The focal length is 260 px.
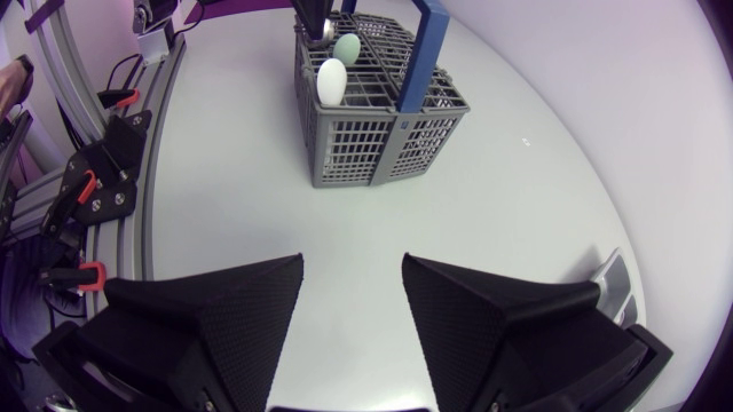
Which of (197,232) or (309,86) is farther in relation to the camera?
(197,232)

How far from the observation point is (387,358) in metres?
0.209

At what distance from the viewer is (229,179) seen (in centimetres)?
27.8

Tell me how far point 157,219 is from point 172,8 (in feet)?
1.244

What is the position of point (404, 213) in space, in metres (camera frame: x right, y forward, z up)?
(0.056, 0.296, -0.024)

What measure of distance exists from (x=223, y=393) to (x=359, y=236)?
22.8 cm

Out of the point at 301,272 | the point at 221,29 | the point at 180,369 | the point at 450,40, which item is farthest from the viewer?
the point at 450,40

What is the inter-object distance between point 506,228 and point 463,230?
0.250 feet

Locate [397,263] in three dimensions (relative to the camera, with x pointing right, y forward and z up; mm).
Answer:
(44, 262, -74)

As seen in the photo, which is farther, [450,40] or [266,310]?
[450,40]

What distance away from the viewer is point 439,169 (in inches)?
13.41

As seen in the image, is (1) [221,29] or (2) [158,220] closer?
(2) [158,220]

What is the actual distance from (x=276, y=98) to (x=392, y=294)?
1.018 ft

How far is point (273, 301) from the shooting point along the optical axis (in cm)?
8.7

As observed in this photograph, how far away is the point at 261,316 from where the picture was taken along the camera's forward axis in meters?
0.076

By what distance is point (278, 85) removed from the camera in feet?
1.241

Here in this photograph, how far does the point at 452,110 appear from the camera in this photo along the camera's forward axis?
22.3 cm

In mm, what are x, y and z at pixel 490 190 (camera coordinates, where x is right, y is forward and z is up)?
(194, 340, 3)

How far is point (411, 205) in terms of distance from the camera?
0.994 ft

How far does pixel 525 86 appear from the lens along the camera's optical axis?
0.582 m

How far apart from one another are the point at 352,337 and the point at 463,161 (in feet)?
0.919

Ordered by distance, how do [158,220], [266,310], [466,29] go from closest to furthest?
1. [266,310]
2. [158,220]
3. [466,29]

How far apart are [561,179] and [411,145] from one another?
378 mm
